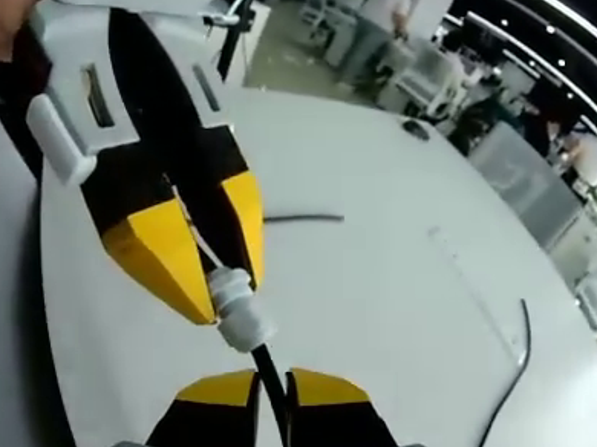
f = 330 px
farther target (the point at <242, 366>, the point at <71, 84>): The point at <242, 366>
farther target (the point at <455, 426>, the gland at <233, 303>): The point at <455, 426>
farther target (the point at <487, 417>, the point at <478, 245>): The point at <478, 245>
farther target (the point at <319, 170>, the point at <224, 297>): The point at <319, 170>
range the point at <224, 297> to the gland at <233, 303>: 0.004 metres
spatial distance the point at <455, 426> to the point at <319, 170>: 0.440 metres
